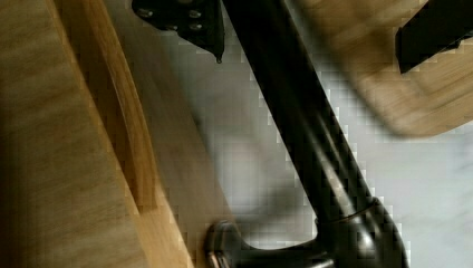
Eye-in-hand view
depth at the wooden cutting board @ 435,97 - 195 millimetres
